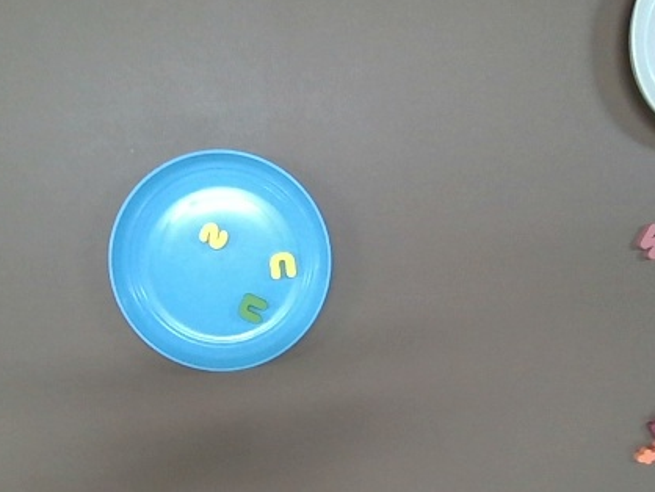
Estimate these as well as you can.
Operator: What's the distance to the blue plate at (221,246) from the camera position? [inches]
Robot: 21.8 in
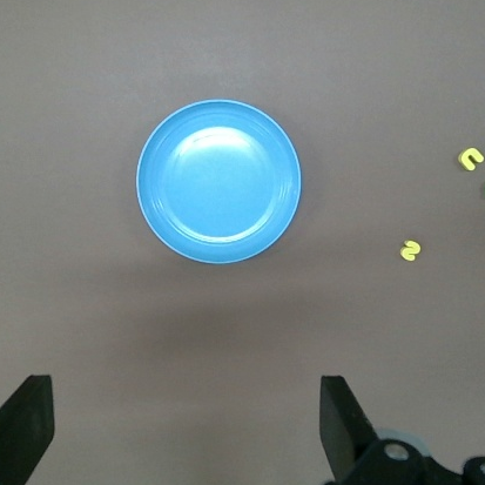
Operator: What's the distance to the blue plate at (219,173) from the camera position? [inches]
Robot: 22.1 in
